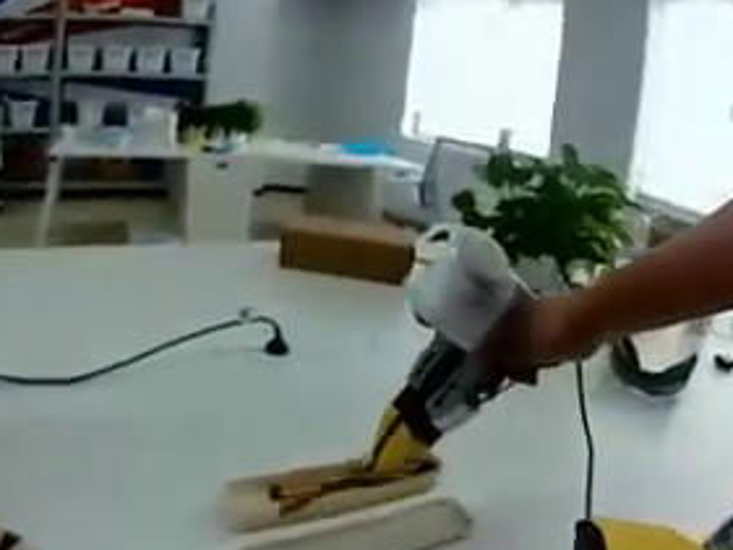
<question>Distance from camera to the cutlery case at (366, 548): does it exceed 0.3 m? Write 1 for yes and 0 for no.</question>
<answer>1</answer>
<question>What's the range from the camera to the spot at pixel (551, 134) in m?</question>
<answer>3.27 m.</answer>
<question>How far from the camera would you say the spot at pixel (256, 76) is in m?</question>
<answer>5.89 m.</answer>
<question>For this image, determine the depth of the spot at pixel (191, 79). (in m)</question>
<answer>5.43 m.</answer>
